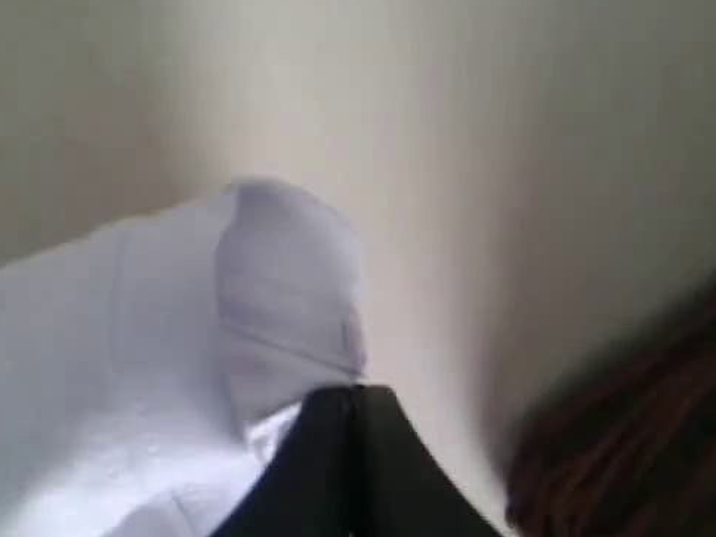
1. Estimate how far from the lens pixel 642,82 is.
approx. 21.5 centimeters
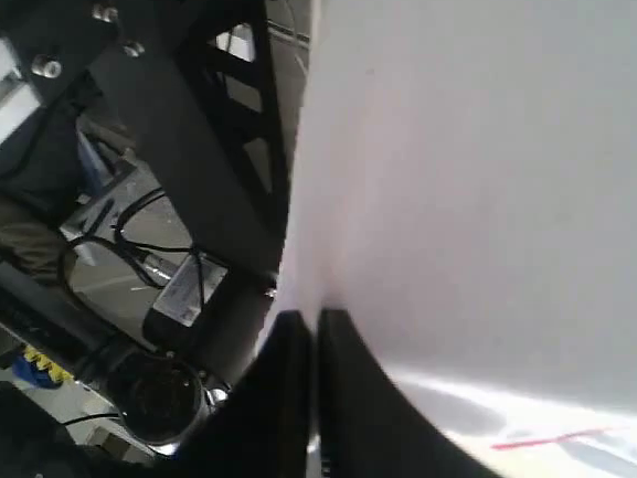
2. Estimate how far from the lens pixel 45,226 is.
approx. 102.9 centimeters
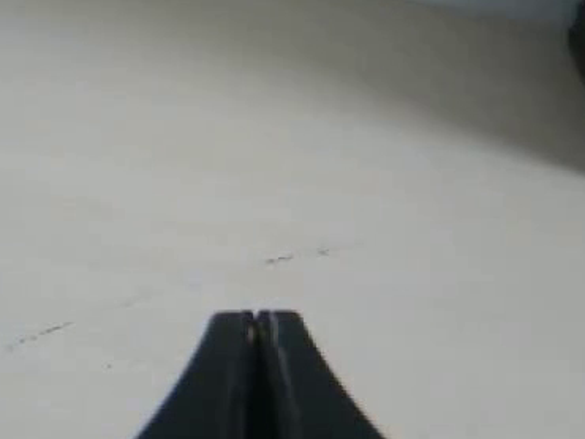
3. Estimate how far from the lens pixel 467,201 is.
approx. 44.2 centimeters
